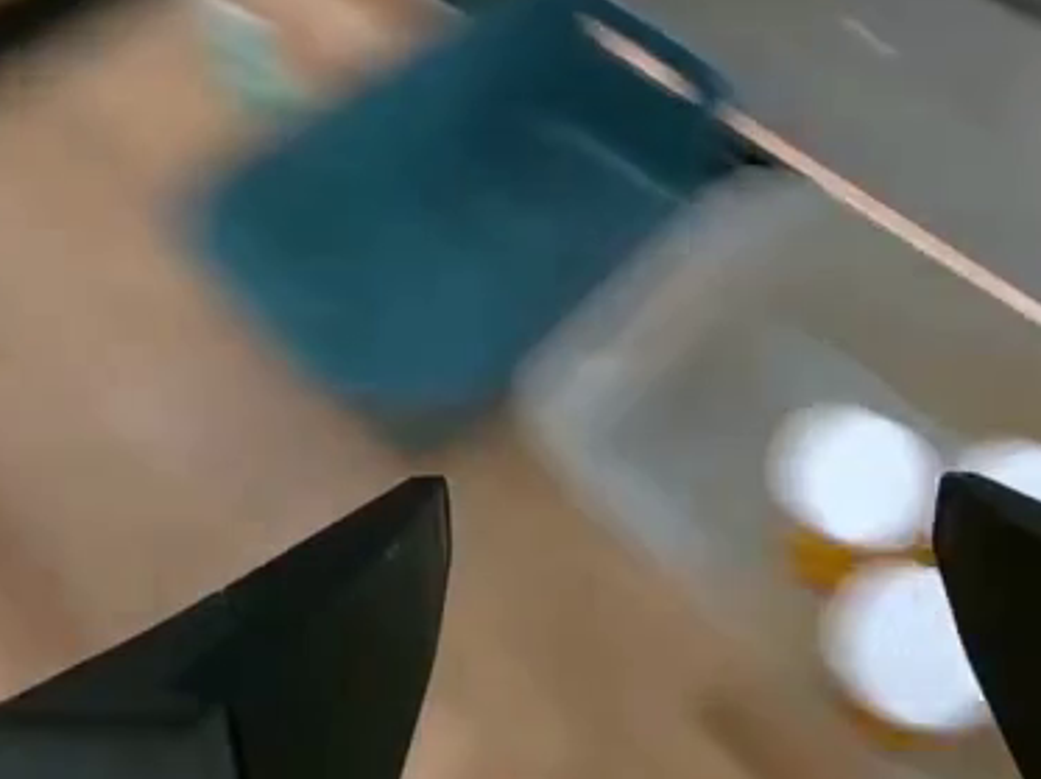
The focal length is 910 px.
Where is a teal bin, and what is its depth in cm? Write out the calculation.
Pixel: (411, 233)
Edges: (373, 84), (584, 295)
Span in the image = √((584 − 373)² + (295 − 84)²) = 298 px
Physical span ≈ 12.9 cm
Distance = focal length × physical span ÷ span in the image = 910 × 12.9 ÷ 298 = 39.4 cm
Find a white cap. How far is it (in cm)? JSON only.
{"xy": [852, 464], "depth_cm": 28.2}
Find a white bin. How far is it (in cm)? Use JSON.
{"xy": [777, 314], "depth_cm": 38.1}
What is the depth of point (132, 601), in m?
0.342
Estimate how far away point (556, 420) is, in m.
0.315
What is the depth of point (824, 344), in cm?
38.0
